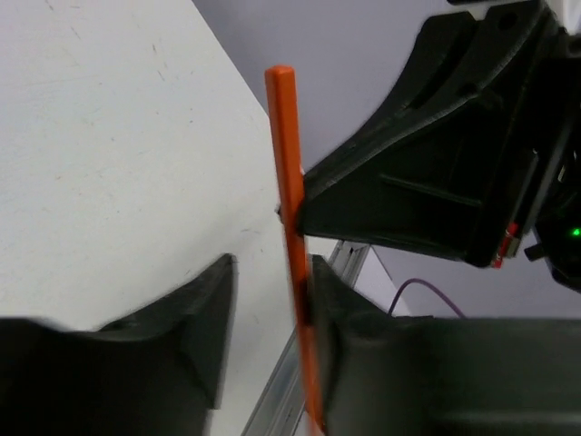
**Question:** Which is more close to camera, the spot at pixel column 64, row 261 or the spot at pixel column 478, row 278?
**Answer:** The spot at pixel column 64, row 261

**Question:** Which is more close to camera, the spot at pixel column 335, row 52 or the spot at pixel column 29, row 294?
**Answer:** The spot at pixel column 29, row 294

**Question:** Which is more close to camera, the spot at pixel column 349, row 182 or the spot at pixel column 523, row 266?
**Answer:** The spot at pixel column 349, row 182

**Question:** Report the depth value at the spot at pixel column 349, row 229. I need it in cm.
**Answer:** 12.5 cm

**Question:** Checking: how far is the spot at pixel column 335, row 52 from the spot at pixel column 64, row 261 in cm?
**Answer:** 52.0 cm

